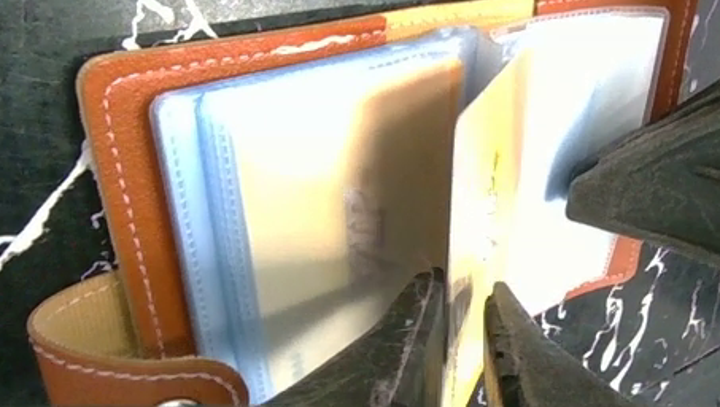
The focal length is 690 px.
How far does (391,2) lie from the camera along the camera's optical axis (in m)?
0.144

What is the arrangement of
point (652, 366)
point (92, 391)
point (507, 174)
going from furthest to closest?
point (652, 366) > point (507, 174) > point (92, 391)

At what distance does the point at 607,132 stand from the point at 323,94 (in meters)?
0.093

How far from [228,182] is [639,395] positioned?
0.241 m

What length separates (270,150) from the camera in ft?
0.449

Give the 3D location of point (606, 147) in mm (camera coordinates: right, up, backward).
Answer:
(71, 16, -190)

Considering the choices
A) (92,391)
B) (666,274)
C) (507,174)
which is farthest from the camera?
(666,274)

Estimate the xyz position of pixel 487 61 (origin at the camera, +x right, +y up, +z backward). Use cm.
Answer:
(2.9, 3.2, -15.3)

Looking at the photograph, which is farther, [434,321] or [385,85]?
[385,85]

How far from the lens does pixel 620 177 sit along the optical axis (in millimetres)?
172

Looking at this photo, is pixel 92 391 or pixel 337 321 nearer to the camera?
pixel 92 391

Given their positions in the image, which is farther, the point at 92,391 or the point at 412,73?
the point at 412,73

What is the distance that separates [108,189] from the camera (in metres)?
0.126

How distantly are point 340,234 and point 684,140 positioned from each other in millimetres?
87

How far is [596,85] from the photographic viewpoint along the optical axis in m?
0.178

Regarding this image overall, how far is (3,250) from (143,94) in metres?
0.035

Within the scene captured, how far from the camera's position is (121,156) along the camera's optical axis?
0.410ft

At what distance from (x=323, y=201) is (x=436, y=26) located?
45 mm

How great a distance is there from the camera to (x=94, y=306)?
0.440 ft

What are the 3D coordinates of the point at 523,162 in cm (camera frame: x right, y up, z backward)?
(4.3, 1.1, -17.5)

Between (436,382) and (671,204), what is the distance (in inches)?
3.30

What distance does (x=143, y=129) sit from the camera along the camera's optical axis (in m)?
0.125

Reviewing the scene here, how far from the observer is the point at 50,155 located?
0.403ft
